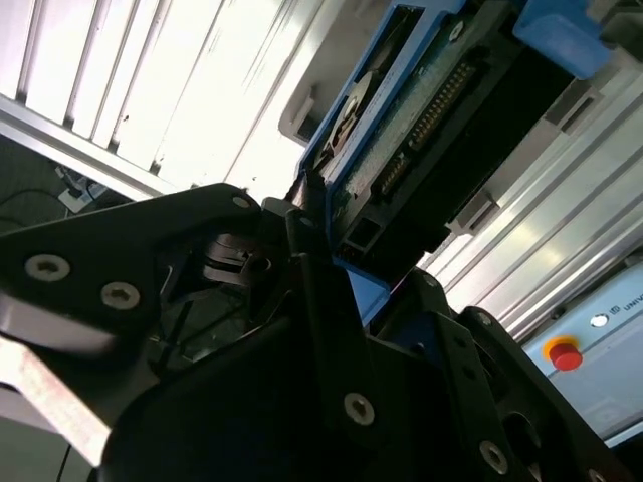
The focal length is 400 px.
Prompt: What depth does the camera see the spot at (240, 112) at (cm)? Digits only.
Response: 34.2

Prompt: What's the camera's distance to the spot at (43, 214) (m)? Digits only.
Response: 1.353

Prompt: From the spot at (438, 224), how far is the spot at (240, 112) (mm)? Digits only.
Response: 268

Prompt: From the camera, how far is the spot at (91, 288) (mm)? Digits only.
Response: 66

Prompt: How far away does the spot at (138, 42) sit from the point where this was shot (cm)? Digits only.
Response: 31.4

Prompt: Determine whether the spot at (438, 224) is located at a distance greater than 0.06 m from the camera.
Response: Yep.

